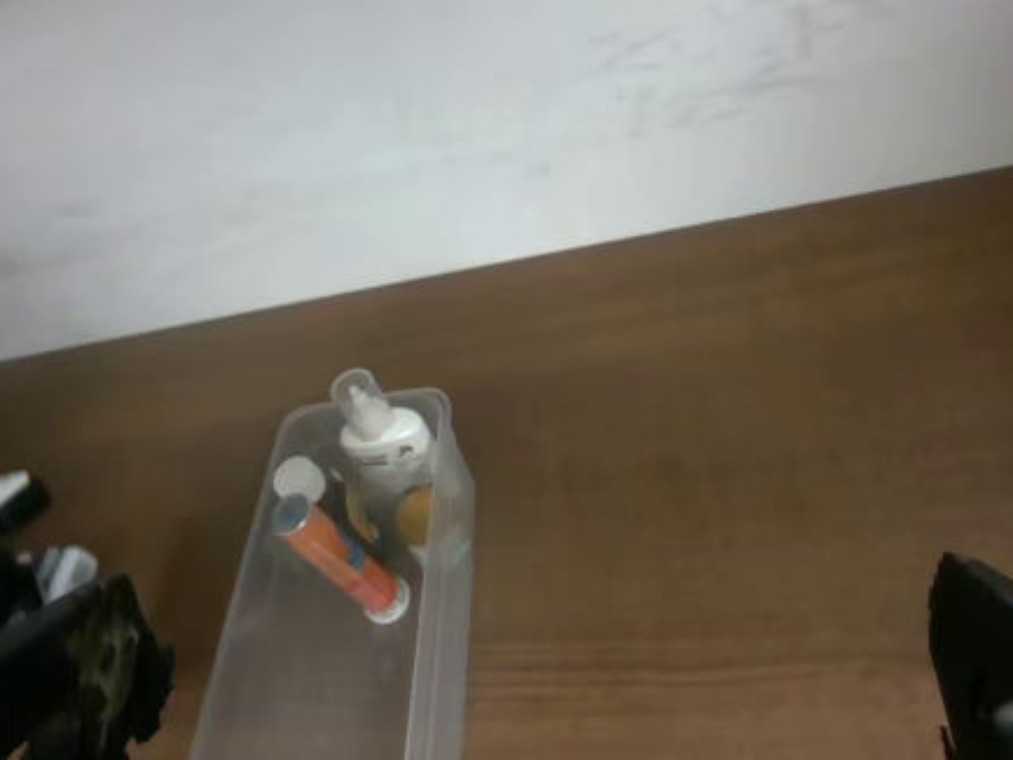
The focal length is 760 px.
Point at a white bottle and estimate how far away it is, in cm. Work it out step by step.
Position in the image: (384, 433)
Edge pixels: (346, 452), (411, 410)
Apparent size = √((411 − 346)² + (452 − 410)²) = 77 px
Actual size ≈ 5.5 cm
Depth = focal length × actual size ÷ apparent size = 760 × 5.5 ÷ 77 = 54.3 cm
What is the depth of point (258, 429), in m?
0.705
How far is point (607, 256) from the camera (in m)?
0.730
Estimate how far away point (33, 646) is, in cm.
7.4
